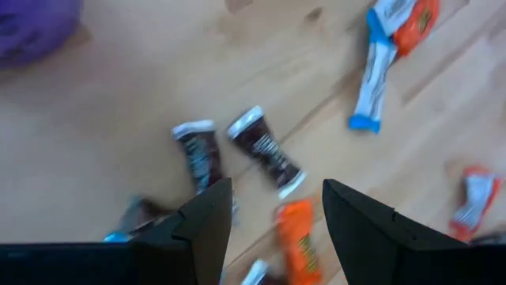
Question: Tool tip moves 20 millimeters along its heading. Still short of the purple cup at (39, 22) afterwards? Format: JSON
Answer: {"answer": true}

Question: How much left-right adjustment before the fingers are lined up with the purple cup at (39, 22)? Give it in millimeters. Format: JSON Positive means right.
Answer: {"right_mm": -117}

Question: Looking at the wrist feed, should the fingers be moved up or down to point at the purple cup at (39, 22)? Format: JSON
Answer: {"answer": "up"}

